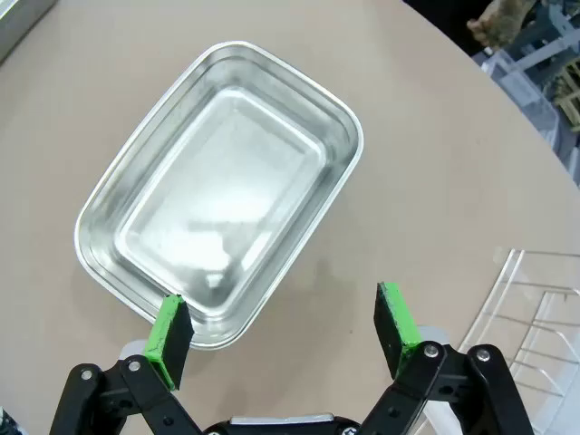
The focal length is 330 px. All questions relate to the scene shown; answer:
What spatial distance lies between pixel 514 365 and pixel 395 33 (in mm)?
387

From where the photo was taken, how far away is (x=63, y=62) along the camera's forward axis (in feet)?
0.758

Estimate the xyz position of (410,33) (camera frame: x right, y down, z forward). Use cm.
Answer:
(12.8, -20.6, 30.3)

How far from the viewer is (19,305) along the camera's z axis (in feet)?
0.656

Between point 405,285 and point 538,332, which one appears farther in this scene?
point 538,332

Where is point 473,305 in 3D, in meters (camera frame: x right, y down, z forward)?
(0.173, 0.080, 0.278)

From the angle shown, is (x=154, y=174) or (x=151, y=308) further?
(x=154, y=174)

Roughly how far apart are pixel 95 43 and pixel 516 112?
470mm

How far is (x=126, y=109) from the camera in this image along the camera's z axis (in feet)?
0.779

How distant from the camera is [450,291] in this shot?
10.79 inches

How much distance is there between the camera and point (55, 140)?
0.223 m

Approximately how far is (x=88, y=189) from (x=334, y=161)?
201 mm

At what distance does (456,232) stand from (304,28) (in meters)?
0.241

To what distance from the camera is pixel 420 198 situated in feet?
0.909

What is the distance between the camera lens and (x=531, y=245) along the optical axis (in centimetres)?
30.5

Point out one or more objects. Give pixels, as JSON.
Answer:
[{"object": "clear plastic rack", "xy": [535, 298]}]

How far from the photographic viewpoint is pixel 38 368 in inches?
7.74

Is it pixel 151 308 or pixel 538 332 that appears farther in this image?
pixel 538 332
